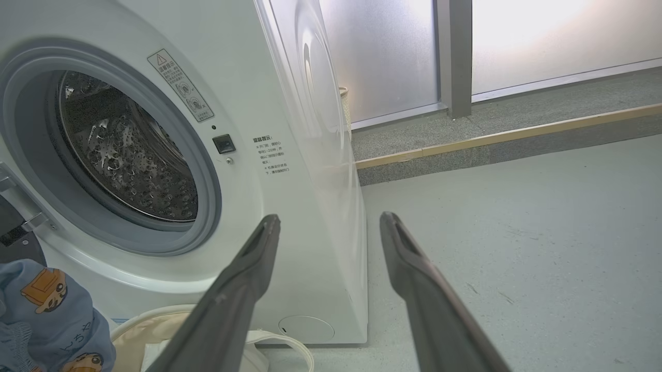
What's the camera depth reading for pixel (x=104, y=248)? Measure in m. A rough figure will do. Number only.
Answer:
0.46
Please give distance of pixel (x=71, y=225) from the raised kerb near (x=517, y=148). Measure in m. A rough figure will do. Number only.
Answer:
1.26
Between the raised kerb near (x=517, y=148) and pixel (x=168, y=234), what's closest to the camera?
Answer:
pixel (x=168, y=234)
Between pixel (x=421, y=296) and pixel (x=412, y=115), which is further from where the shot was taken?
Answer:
pixel (x=412, y=115)
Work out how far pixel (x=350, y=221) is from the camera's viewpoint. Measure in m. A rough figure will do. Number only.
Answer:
0.53
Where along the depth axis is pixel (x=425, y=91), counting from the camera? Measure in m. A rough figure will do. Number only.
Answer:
1.21
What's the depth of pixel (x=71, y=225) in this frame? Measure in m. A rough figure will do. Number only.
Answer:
0.44
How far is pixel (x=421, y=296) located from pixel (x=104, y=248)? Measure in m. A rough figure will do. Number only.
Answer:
0.59
